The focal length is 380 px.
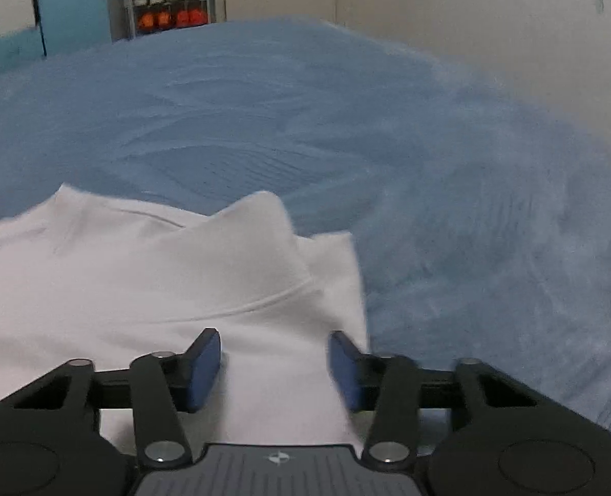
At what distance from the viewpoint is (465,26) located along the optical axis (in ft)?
4.26

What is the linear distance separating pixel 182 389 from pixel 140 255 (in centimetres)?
11.9

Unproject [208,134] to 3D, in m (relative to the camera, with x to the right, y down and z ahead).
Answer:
(-0.083, -0.099, 0.324)

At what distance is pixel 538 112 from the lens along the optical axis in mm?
343

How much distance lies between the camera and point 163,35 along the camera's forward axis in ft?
2.83

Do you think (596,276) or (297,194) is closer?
(596,276)

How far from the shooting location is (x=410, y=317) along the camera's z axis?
163 millimetres

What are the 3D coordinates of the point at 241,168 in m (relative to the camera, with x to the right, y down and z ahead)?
(-0.044, -0.056, 0.268)

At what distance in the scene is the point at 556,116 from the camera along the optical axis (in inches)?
13.18

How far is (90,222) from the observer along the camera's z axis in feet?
0.71

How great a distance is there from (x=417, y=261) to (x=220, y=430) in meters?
0.12

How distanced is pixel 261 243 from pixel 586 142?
1.072 feet

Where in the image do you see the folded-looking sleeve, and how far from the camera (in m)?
[328,266], 0.183 m

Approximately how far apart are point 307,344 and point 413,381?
0.200 ft

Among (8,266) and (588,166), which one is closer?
(8,266)

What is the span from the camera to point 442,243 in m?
0.20

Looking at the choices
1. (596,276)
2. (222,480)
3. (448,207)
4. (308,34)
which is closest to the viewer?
(222,480)

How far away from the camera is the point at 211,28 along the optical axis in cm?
85.8
